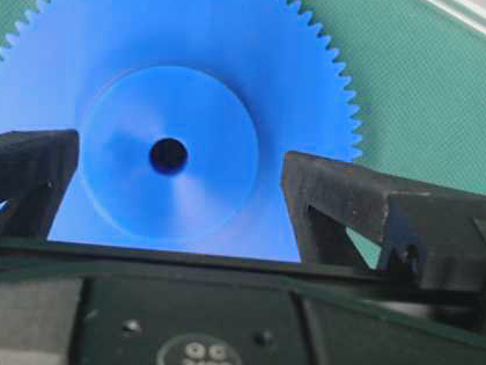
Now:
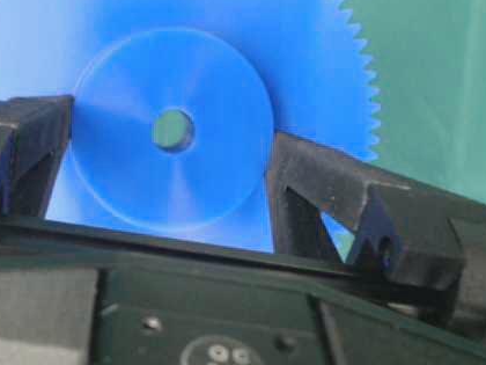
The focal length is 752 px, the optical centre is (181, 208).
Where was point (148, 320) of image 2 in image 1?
moved
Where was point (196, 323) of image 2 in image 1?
moved
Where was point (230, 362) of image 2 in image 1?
moved
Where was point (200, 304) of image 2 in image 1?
moved
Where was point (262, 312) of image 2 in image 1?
moved
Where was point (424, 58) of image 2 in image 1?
out of view
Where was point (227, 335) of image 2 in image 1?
moved
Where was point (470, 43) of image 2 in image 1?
out of view
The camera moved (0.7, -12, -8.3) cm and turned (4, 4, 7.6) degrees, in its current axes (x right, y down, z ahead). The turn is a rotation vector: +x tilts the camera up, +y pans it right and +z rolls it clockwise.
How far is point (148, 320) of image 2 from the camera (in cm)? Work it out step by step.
Match in image 1: it moved, so can't triangulate
Depth by eye ≈ 9.2 cm
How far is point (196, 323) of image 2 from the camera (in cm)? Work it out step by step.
Match in image 1: it moved, so can't triangulate
Depth by eye ≈ 9.3 cm
